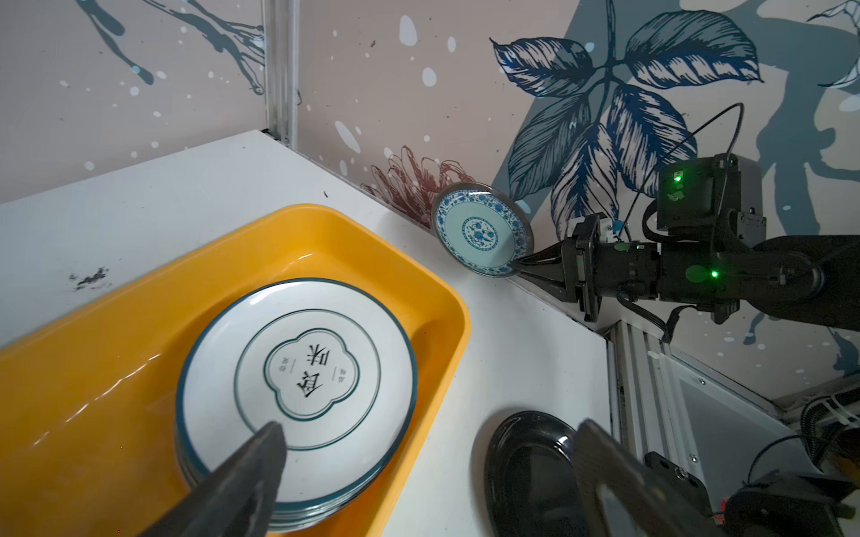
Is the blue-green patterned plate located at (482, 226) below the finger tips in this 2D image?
No.
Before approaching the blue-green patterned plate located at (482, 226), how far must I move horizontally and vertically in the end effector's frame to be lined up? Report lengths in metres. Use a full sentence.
The in-plane displacement from the gripper axis to the blue-green patterned plate located at (482, 226) amounts to 0.077m to the right and 0.064m down.
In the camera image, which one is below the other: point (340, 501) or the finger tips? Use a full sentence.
In the camera image, point (340, 501) is below the finger tips.
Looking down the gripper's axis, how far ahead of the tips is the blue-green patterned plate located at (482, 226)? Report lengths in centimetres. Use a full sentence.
The axial distance from the jaws to the blue-green patterned plate located at (482, 226) is 34.4cm.
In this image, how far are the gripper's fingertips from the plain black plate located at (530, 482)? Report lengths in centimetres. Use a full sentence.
Measured from the fingertips, the plain black plate located at (530, 482) is 27.1cm away.
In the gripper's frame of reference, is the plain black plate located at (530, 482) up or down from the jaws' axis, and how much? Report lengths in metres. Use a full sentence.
The up/down move of the end effector in its own frame that lines it up with the plain black plate located at (530, 482) is 0.226m down.
